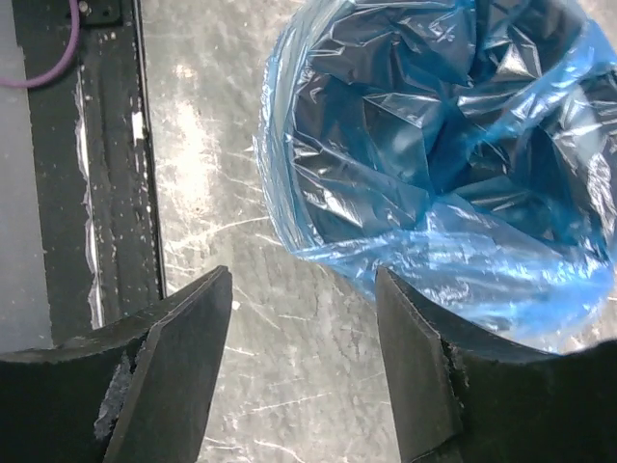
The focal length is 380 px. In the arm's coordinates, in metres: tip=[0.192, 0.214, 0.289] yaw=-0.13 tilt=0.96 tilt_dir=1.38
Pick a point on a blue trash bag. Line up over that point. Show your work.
Blue trash bag: pixel (436, 142)
Spot straight below the gripper: (293, 267)
Offset right in the picture ~ 0.089 m
Offset up in the picture ~ 0.083 m
Picture right, in the arm's axes = (cos(yaw), sin(yaw)) = (cos(-0.13), sin(-0.13)) = (0.992, -0.130)
Picture up, in the arm's axes = (-sin(yaw), cos(yaw)) = (0.130, 0.992)
Move = offset right * picture right + offset up * picture up = 0.089 * (0.992, -0.130) + 0.083 * (0.130, 0.992) = (0.099, 0.071) m
New position = tip + move = (0.192, 0.214) + (0.099, 0.071) = (0.291, 0.285) m
Distance to move = sqrt(0.099**2 + 0.071**2) = 0.122 m
Lined up to begin with (within 0.02 m)? 0.122 >= 0.02, so no
